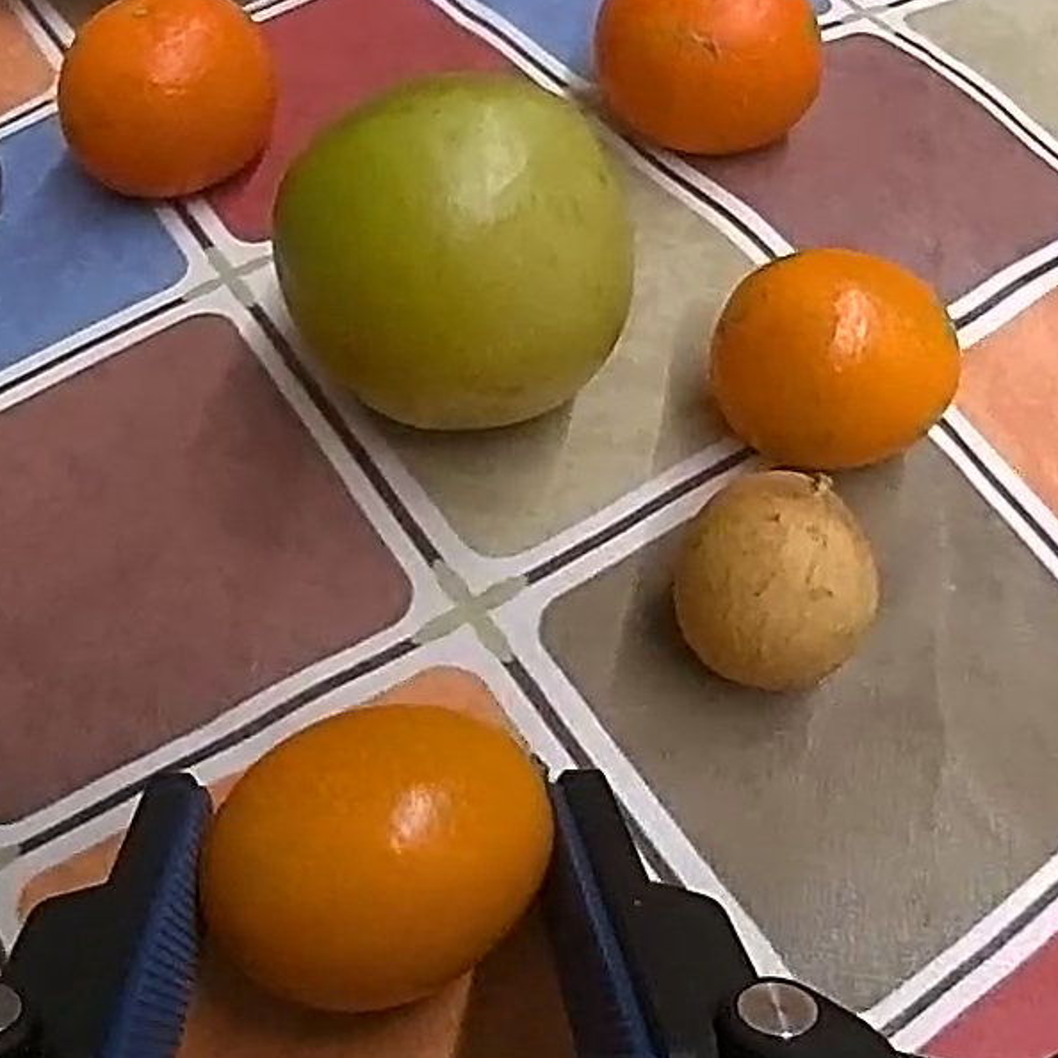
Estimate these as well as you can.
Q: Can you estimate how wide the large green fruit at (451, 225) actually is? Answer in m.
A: 0.045
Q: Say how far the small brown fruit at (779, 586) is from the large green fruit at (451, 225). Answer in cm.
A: 5.6
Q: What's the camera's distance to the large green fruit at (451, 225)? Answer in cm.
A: 12.6
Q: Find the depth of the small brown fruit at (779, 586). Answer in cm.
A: 11.7
